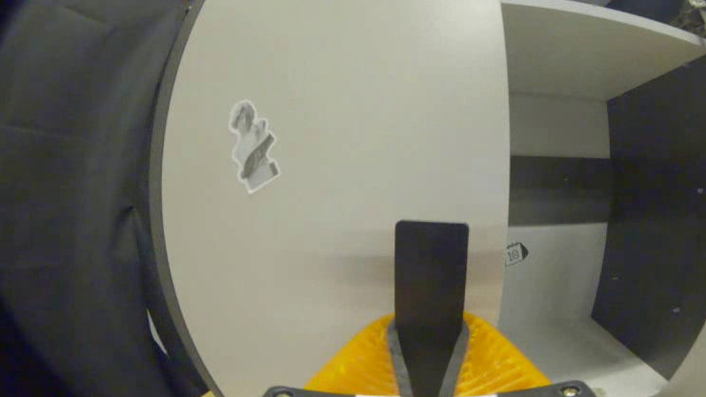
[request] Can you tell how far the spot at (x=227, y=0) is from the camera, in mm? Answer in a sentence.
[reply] From the lens, the spot at (x=227, y=0) is about 218 mm away.
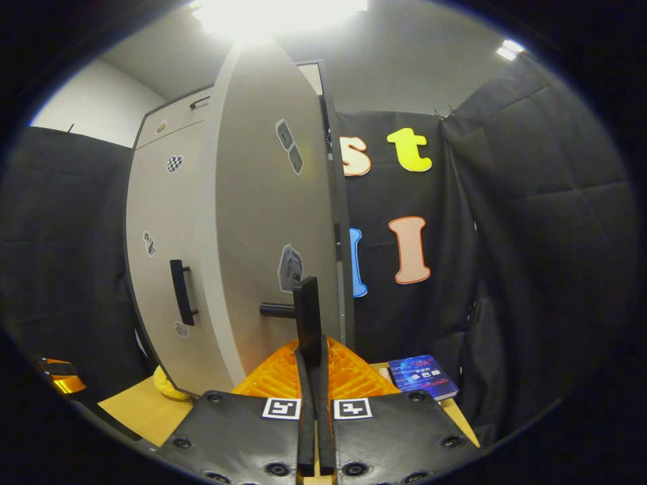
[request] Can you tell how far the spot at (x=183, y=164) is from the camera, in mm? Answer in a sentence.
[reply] From the lens, the spot at (x=183, y=164) is about 282 mm away.
